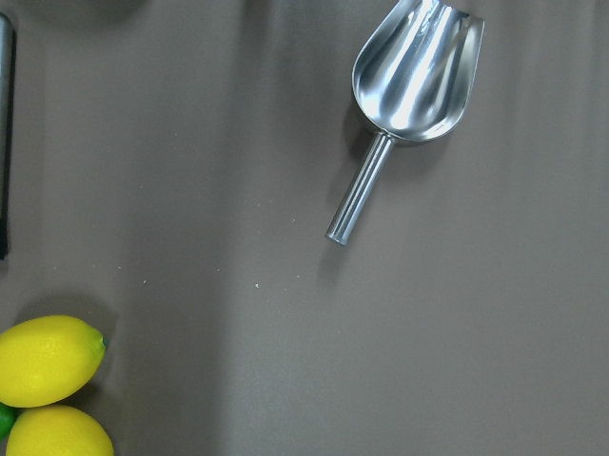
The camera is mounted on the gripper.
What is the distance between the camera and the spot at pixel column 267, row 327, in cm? Maybe 39.3 centimeters.
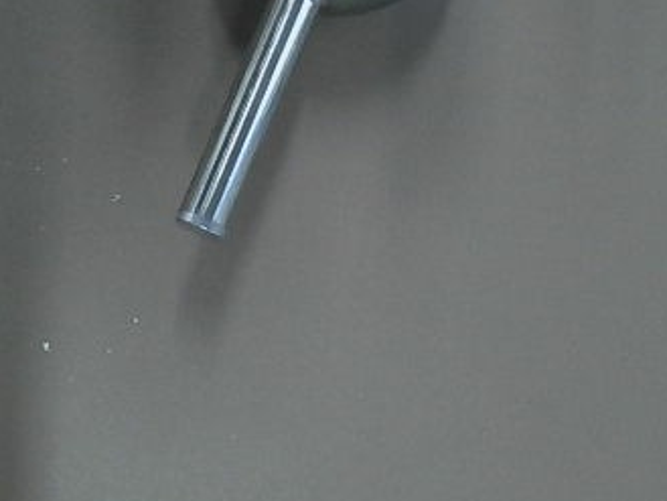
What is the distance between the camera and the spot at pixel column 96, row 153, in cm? Maybe 37.2 centimeters.
